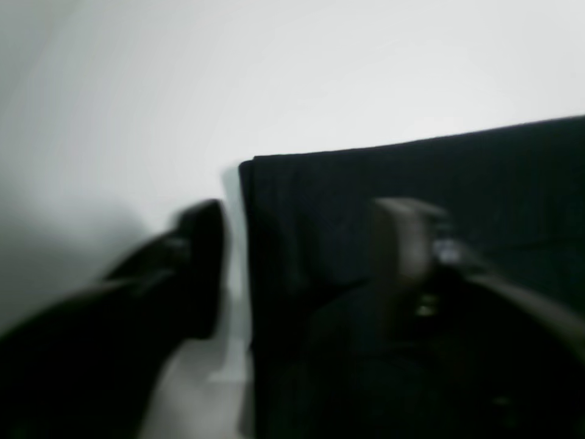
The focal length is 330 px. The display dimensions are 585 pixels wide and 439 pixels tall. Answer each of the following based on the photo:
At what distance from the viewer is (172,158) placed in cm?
24.5

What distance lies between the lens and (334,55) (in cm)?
23.9

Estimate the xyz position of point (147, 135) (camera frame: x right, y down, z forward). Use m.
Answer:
(-0.108, -0.063, 0.251)

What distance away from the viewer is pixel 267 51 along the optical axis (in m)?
0.248

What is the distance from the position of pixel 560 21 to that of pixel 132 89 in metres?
0.298

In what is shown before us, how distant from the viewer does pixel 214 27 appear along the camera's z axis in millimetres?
254

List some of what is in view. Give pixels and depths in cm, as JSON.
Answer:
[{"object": "cloth", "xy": [516, 202], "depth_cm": 15.9}]

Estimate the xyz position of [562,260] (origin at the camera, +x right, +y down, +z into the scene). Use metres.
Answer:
(0.127, 0.019, 0.150)

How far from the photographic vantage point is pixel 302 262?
168mm

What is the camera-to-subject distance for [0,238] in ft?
0.849

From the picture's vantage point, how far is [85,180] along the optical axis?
0.254m

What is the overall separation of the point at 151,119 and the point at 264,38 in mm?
104

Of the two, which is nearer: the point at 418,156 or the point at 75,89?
the point at 418,156

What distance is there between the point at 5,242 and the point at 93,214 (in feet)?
0.248

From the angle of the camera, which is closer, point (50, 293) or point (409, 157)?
point (409, 157)

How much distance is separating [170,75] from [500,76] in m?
0.230

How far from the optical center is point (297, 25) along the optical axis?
0.818 feet

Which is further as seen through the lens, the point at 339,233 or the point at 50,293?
the point at 50,293
